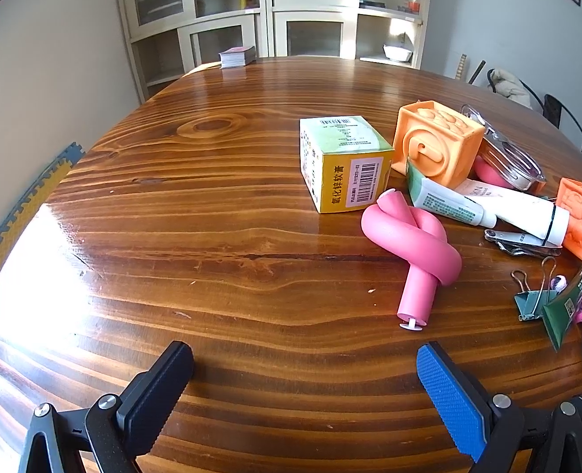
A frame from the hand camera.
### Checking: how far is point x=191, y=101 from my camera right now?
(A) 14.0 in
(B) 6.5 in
A

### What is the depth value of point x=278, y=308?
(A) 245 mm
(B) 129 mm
B

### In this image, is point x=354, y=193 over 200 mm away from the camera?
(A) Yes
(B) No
B

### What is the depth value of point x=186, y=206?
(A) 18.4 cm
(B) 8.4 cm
A

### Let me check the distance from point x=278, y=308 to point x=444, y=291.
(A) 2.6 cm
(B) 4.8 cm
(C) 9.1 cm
C

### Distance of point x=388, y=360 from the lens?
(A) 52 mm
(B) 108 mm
B

